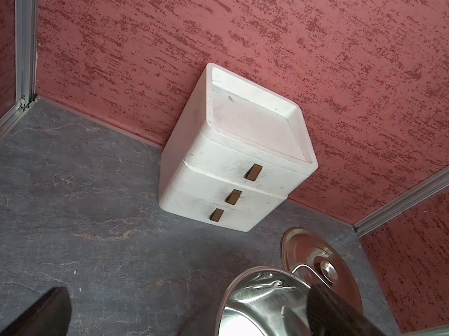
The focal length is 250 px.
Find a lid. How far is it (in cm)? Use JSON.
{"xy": [303, 247], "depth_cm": 71.5}
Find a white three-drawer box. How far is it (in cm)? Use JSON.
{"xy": [239, 157], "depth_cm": 48.1}
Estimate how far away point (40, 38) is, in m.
0.58
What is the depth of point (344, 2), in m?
0.49
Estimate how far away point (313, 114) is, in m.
0.66
